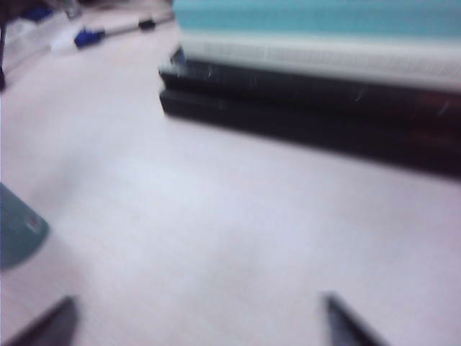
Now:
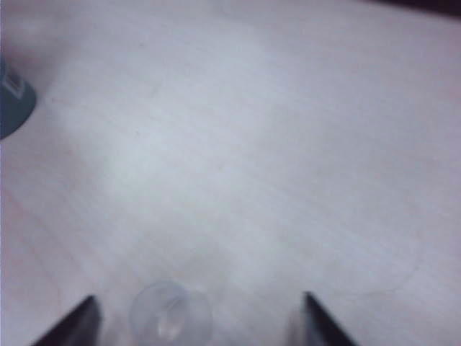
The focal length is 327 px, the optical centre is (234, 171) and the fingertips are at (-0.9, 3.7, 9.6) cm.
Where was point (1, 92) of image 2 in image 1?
[25, 232]
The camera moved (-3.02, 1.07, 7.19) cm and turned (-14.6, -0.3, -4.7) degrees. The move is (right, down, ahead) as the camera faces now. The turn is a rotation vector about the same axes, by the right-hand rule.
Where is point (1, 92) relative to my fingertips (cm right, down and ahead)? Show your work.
Match in image 1: (25, 232)
Lens distortion: small
Corrected for the turn = (25, 232) rotated by (14.6, 0.3, 4.7) degrees = (28, 131)
Shift in y = 131 - 92 = 39 px
Pixels from centre = 131 - 171 = -40 px
Depth = (focal length × move down - pixels from centre × move ahead) / shift = (327 × 1.07 - (-40) × 7.19) / 39 = (349.89 - (-287.6)) / 39 = 637.49 / 39 = 16.3 cm
Right of the camera = (x - centre x) × depth / focal length = (1 - 234) × 16.3 / 327 = -11.6 cm
Down from the camera = (y - centre y) × depth / focal length = (92 - 171) × 16.3 / 327 = -3.9 cm
Offset = (right, down, depth) - fingertips = (-11.6, -3.9, 16.3) - (-0.9, 3.7, 9.6) = (-10.7, -7.6, 6.7) cm
Is that point where the fingertips would close? no
